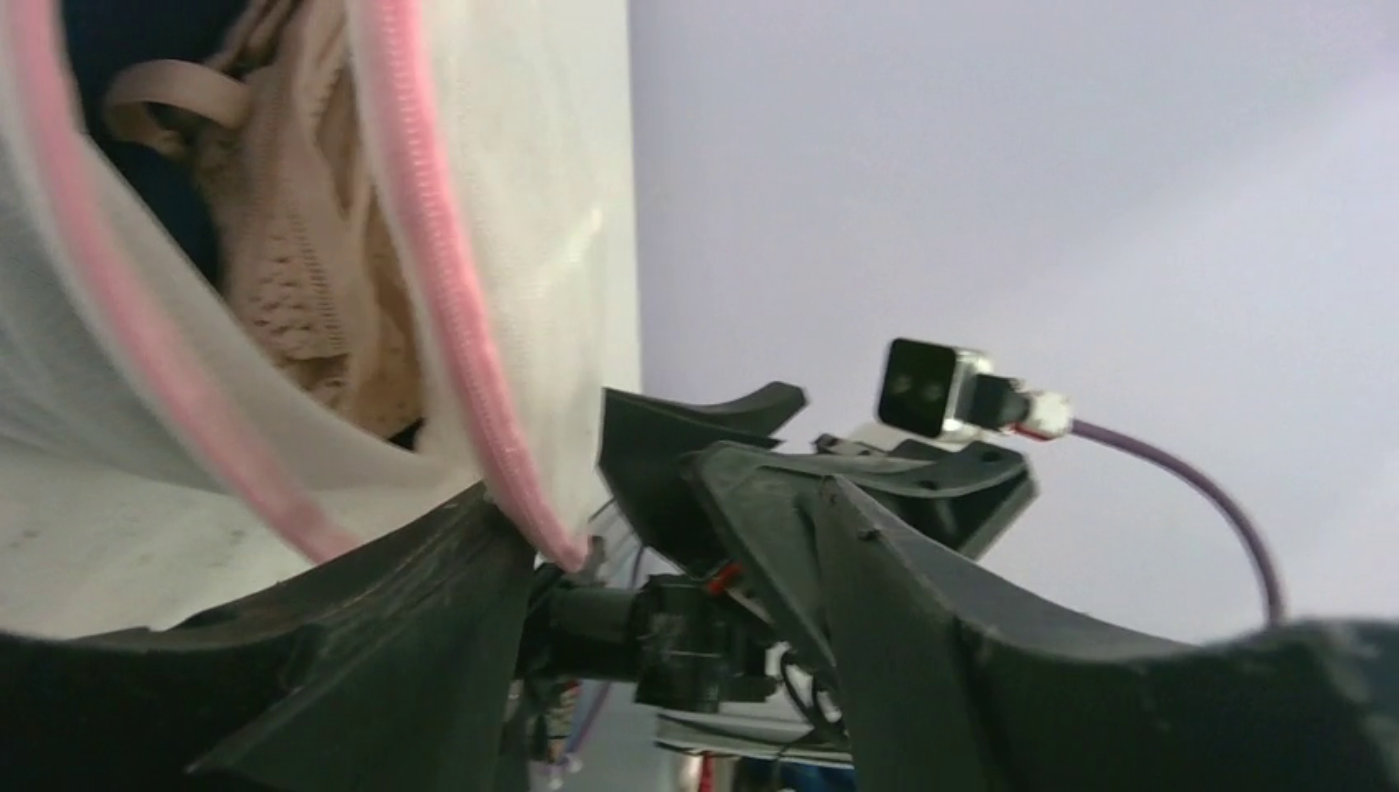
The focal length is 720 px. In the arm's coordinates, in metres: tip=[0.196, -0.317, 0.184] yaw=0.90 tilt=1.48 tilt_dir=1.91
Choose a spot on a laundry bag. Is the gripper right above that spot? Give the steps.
Laundry bag: pixel (147, 477)
Spot straight below the gripper: (25, 480)
Gap right in the picture ≈ 0.031 m
Gap up in the picture ≈ 0.001 m
Picture right, in the arm's axes = (cos(yaw), sin(yaw)) = (cos(0.90), sin(0.90)) = (0.622, 0.783)
Picture up, in the arm's axes = (-sin(yaw), cos(yaw)) = (-0.783, 0.622)
Move = gap right × picture right + gap up × picture up = 0.031 × (0.622, 0.783) + 0.001 × (-0.783, 0.622) = (0.018, 0.025) m
Target = tip + move = (0.196, -0.317) + (0.018, 0.025) = (0.214, -0.292) m
Distance to move = √(0.018² + 0.025²) = 0.031 m
Lined up (within 0.02 m)? 0.031 ≥ 0.02, so no
